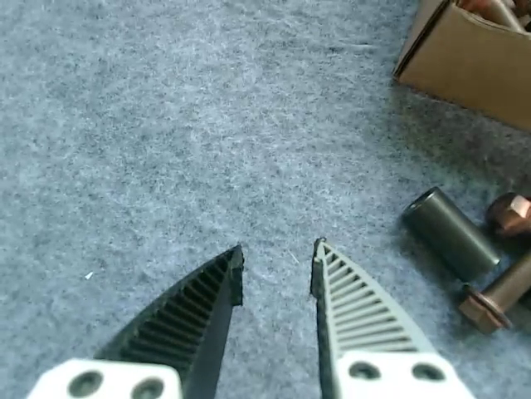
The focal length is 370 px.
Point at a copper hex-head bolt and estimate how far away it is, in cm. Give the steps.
Location: (509, 212)
Endpoints: (508, 193), (508, 236)
Size in the image = 236 - 193 = 43 px
True size ~ 1.7 cm
Distance from the camera = focal length * true size / size in the image = 370 * 1.7 / 43 = 14.6 cm
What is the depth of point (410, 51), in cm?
14.9
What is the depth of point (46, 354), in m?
0.140
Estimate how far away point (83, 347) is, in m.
0.141
